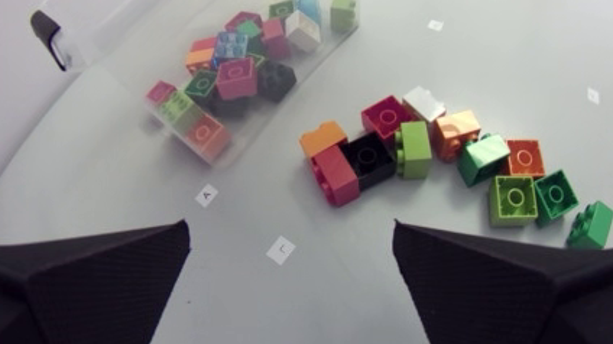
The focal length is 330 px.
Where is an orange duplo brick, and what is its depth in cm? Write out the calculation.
Pixel: (327, 136)
Edge pixels: (303, 147), (341, 129)
Apparent size = √((341 - 303)² + (147 - 129)²) = 42 px
True size ≈ 3.1 cm
Distance from the camera = focal length · true size / apparent size = 330 · 3.1 / 42 = 24.4 cm
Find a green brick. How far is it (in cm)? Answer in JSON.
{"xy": [513, 207], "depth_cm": 18.6}
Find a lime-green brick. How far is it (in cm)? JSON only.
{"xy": [411, 136], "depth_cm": 22.2}
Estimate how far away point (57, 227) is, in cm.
29.9
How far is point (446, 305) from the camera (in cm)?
7.1
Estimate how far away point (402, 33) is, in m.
0.32
